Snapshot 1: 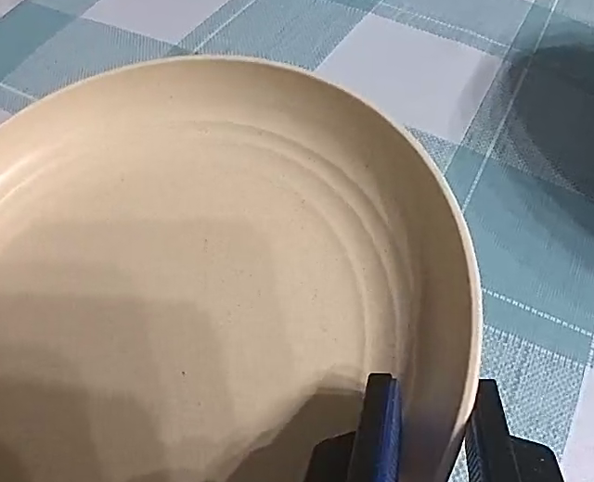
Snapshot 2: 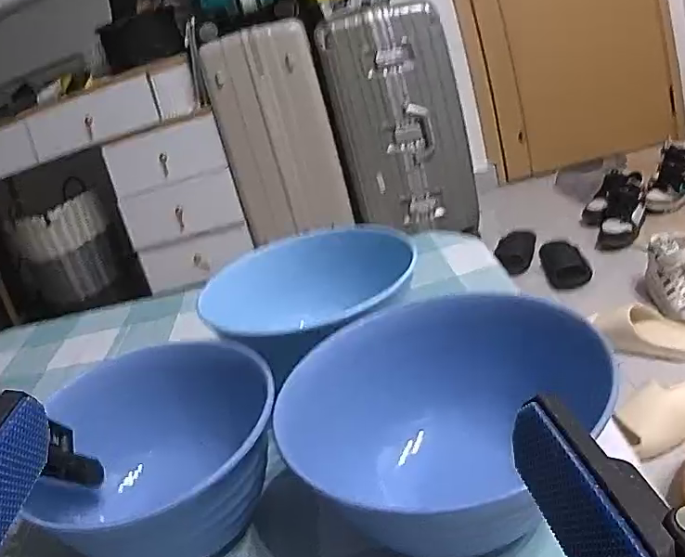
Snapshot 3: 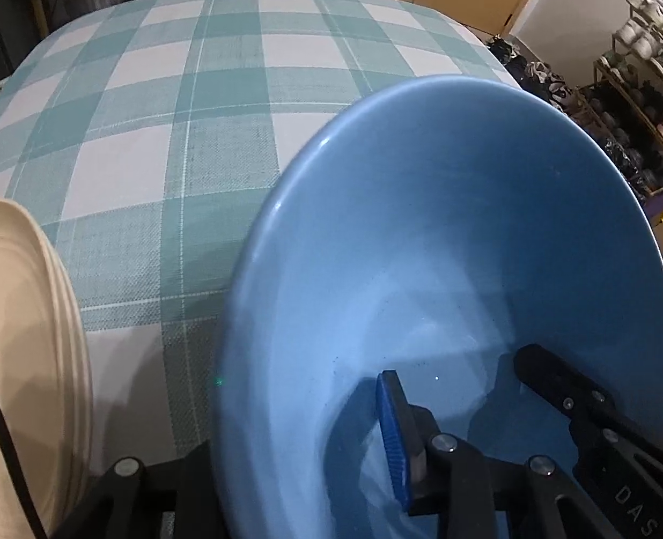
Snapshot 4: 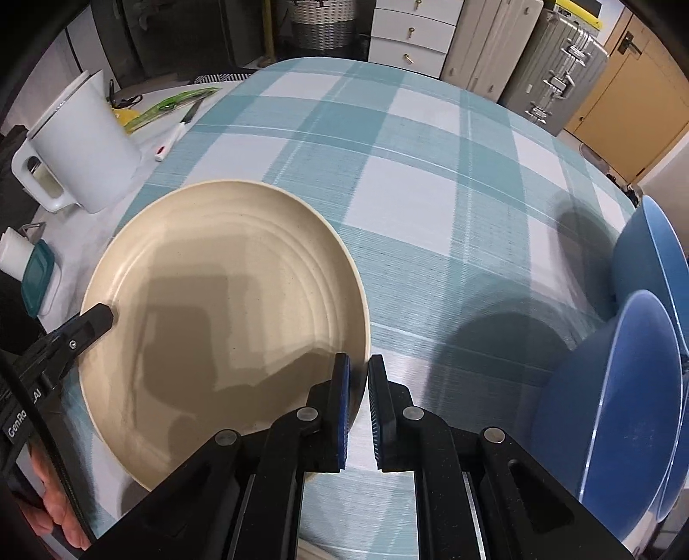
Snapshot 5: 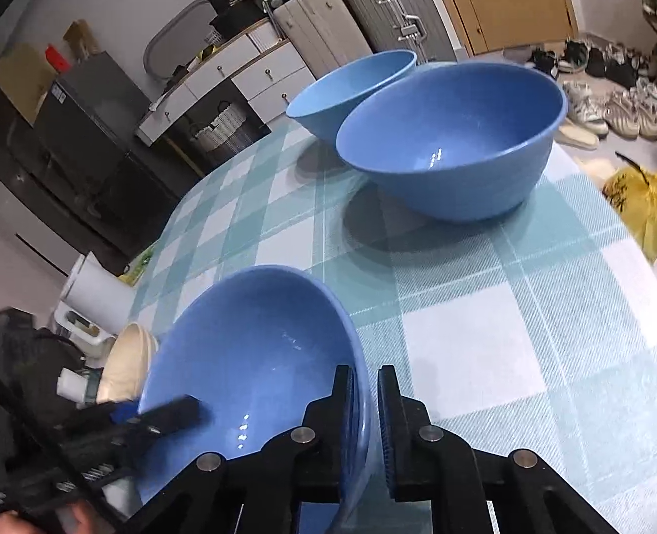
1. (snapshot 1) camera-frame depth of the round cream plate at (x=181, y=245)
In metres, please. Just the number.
0.179
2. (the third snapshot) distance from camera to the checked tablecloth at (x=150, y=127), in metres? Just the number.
0.201
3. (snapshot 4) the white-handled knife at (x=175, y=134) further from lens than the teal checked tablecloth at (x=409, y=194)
yes
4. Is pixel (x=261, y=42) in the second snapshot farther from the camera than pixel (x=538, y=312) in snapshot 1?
yes
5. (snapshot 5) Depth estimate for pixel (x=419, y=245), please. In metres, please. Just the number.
0.233
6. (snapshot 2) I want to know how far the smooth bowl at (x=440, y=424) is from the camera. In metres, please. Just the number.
0.339
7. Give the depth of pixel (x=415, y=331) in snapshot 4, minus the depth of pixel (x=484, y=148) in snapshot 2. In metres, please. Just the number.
-1.898
